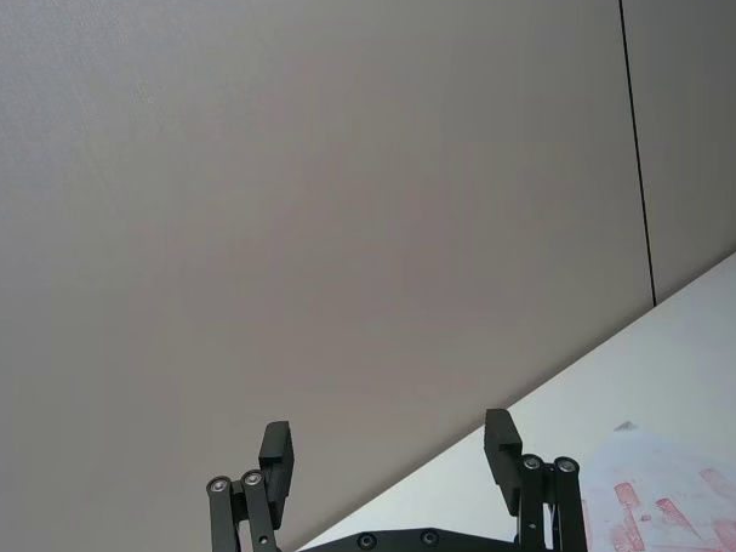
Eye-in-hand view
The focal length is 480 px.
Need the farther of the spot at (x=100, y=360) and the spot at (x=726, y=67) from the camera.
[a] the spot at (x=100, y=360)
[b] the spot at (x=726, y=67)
b

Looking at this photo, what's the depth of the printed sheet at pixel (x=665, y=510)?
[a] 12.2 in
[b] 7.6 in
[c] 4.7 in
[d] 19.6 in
a

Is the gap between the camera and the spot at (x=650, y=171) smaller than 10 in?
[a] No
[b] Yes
a

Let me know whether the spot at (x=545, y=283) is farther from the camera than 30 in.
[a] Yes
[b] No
b

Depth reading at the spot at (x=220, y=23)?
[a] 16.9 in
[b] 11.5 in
b

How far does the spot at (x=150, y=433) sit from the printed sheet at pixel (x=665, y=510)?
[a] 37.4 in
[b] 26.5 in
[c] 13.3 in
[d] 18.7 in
c

